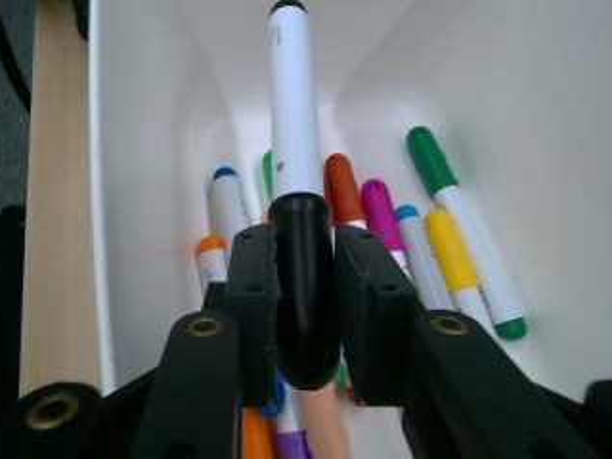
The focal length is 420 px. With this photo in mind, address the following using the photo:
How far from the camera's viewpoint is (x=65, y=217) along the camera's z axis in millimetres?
228

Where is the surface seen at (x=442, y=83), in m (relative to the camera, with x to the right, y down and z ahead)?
(0.080, -0.087, 0.253)

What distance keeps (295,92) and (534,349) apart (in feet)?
0.599

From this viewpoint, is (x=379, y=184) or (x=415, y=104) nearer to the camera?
(x=379, y=184)

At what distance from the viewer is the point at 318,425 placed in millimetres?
179

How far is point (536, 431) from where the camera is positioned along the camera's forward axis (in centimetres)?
5.1

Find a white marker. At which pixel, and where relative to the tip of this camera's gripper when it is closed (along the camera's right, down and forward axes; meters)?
(291, 115), offset (-0.003, -0.042, 0.015)

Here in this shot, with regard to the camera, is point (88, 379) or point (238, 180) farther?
point (238, 180)

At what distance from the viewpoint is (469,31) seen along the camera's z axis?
0.224 m

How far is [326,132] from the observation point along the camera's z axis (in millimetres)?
267

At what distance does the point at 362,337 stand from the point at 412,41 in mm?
211

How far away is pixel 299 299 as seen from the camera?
0.093 metres

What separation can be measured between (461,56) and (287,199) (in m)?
0.176

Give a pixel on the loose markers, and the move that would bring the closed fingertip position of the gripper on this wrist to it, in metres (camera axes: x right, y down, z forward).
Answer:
[448, 238], offset (0.077, -0.002, 0.116)

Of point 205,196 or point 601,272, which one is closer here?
point 601,272

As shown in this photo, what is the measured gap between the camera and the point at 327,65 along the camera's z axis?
0.248 m

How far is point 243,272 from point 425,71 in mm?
215

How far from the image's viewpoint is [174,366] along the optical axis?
59 millimetres

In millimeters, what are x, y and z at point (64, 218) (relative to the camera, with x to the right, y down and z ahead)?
(-140, -6, 228)
